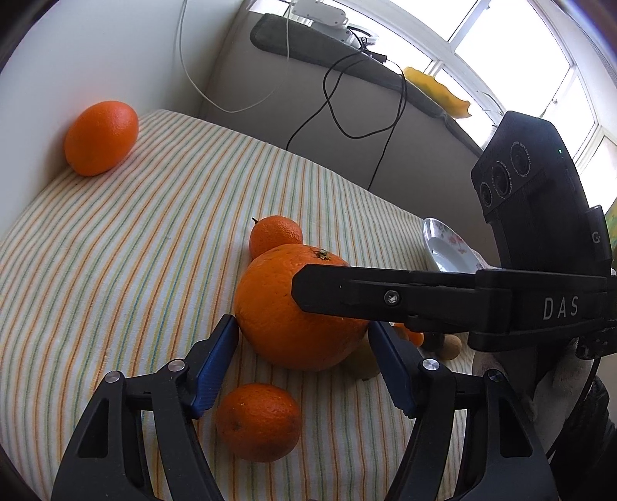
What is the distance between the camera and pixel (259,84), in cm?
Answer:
36.9 centimetres, roughly.
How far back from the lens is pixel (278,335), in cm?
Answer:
I'd estimate 9.8 centimetres.
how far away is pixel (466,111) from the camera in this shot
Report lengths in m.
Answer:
0.381 metres.
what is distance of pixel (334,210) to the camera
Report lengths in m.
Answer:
The camera is 0.247 metres from pixel (334,210).
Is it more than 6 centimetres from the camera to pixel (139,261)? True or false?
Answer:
True
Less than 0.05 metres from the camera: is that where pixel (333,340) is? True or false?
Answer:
False
